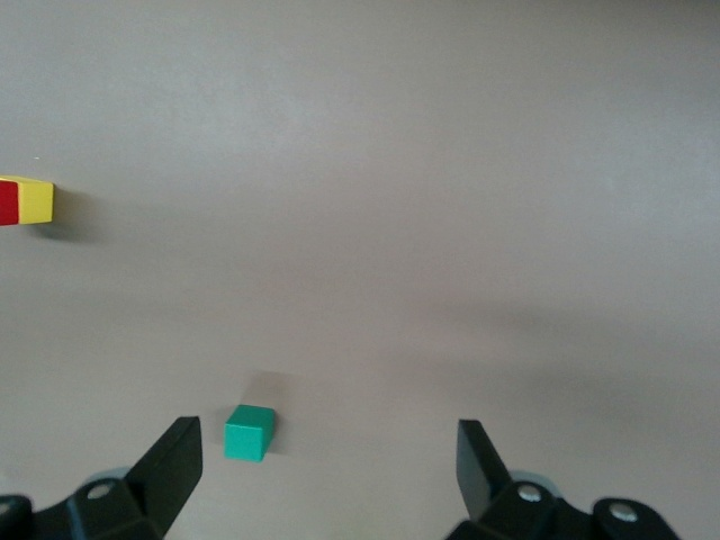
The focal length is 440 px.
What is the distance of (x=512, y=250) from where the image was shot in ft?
1.716

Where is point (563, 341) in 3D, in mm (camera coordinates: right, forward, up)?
(249, 540, -87)

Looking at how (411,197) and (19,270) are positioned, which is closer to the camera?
(411,197)

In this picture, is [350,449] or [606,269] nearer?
[606,269]

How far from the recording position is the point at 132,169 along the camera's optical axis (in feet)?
1.752

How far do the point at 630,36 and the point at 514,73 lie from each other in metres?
0.128

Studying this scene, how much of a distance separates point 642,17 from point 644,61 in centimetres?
4.5

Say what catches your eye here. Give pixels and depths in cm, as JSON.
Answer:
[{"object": "yellow cube", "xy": [36, 201], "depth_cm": 52.5}]

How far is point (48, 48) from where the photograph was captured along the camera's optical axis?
0.513 meters

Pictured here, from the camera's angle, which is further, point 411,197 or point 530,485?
point 411,197

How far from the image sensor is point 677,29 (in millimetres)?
467

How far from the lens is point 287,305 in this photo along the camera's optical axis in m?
0.554

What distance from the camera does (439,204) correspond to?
0.518 metres

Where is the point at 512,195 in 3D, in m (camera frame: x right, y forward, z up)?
(0.176, 0.511, 0.090)

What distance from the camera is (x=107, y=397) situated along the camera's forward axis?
0.596 m

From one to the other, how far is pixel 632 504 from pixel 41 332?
0.697 metres

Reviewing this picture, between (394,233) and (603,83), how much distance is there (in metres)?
0.287

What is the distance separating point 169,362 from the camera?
0.580m
